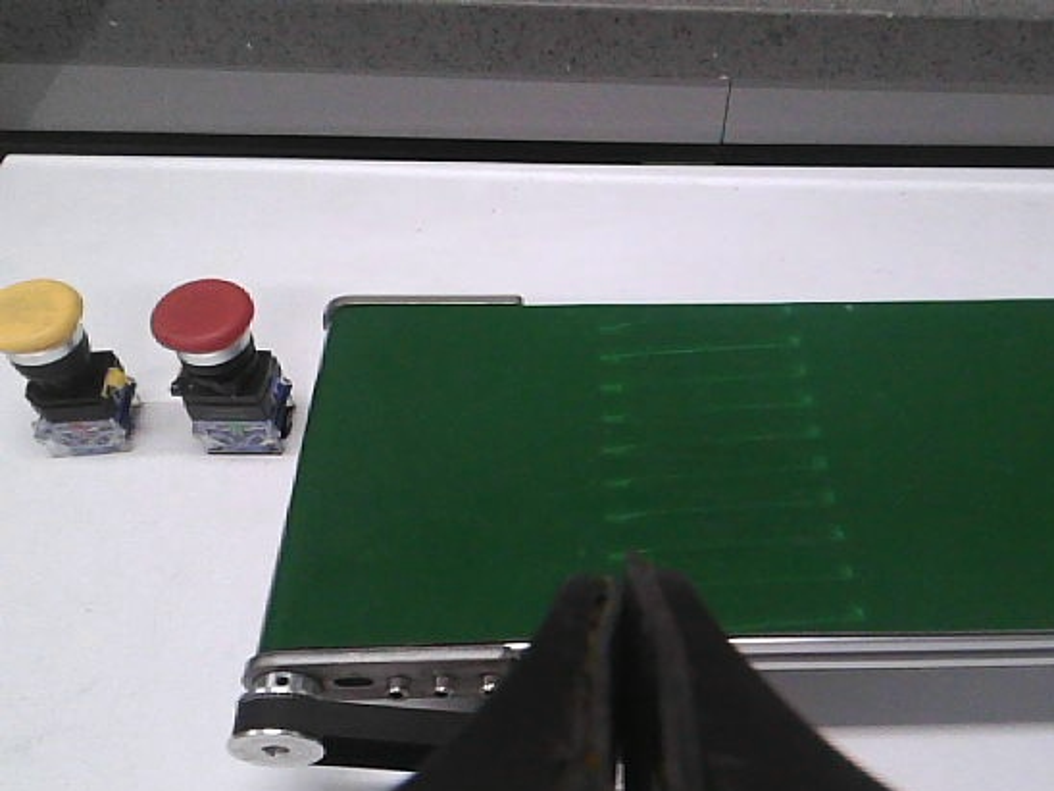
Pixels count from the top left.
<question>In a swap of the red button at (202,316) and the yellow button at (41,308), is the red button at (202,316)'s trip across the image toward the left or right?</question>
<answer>left</answer>
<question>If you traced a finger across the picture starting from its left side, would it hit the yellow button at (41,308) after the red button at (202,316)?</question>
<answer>no</answer>
